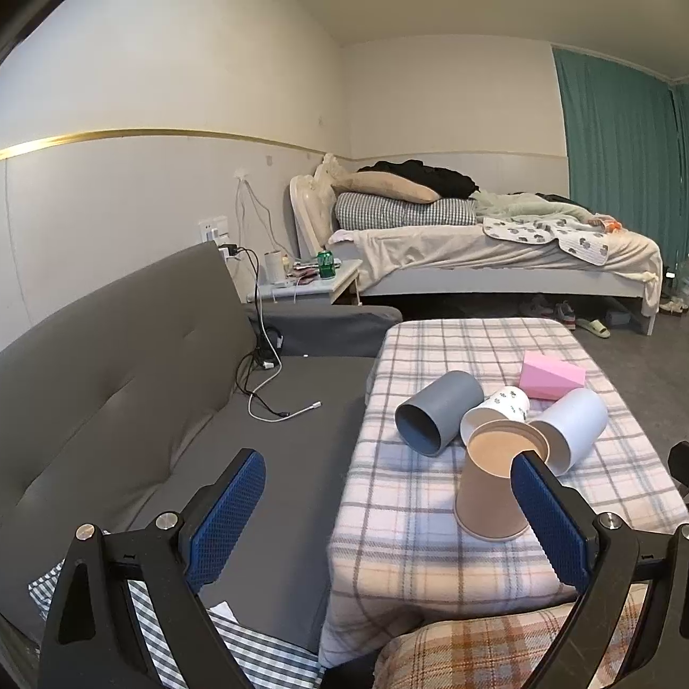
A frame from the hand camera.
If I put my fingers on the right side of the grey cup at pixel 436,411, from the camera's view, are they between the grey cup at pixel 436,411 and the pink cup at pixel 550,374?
yes
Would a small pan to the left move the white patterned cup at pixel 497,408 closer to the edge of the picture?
yes
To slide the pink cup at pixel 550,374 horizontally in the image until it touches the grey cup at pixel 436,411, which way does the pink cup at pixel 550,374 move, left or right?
left
